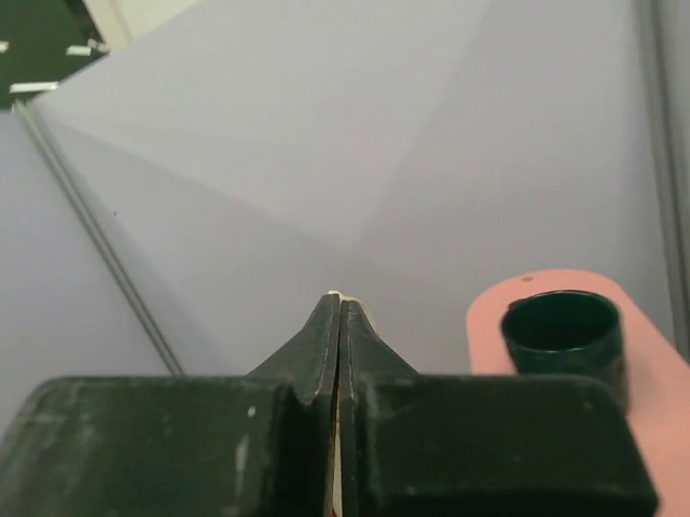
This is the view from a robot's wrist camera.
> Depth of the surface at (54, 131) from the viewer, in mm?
About 969 millimeters
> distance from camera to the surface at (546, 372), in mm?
About 317 millimeters
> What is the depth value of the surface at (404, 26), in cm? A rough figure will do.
About 66 centimeters
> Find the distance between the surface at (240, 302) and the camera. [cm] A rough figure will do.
About 103 centimeters
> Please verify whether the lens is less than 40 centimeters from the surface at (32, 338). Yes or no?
No
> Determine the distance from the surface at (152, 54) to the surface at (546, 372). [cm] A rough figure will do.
About 87 centimeters
